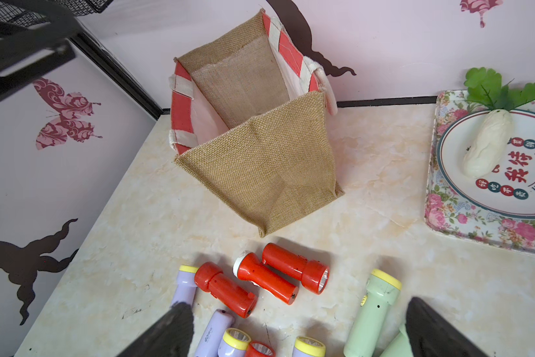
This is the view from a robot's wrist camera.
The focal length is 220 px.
(1) Which is further off, the lilac flashlight @ (308, 354) or the white radish?
Solution: white radish
(2) Can you tell how far the green flashlight @ (384, 287) is from the camera (centimetres)?
Solution: 31.7
(3) Q: distance between the lilac flashlight @ (308, 354) and the green flashlight @ (384, 287) (centimetres)?
Solution: 13.8
(4) How long would the white radish be if I held it up to a ruler (centimetres)?
Solution: 12.0
